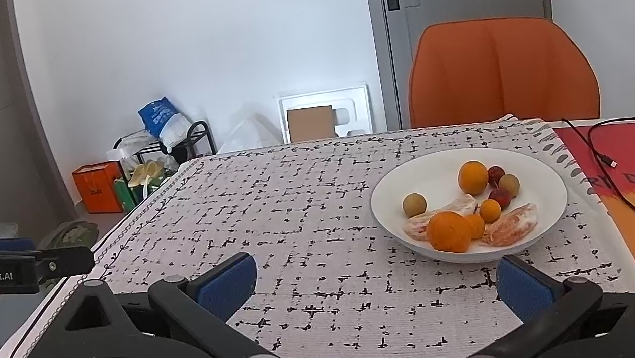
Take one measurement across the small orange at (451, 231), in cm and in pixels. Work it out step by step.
Real size: about 3.9 cm
Edge pixels: (426, 231), (470, 231)
Size in the image = 470 - 426 = 44 px
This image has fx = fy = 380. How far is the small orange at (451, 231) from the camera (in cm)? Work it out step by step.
Depth = focal length * real size / size in the image = 380 * 3.9 / 44 = 33.7 cm
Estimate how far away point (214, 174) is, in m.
0.620
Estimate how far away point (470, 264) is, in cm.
33.4
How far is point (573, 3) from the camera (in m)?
1.337
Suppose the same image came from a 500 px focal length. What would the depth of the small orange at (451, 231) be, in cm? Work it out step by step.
Depth = focal length * real size / size in the image = 500 * 3.9 / 44 = 44.3 cm
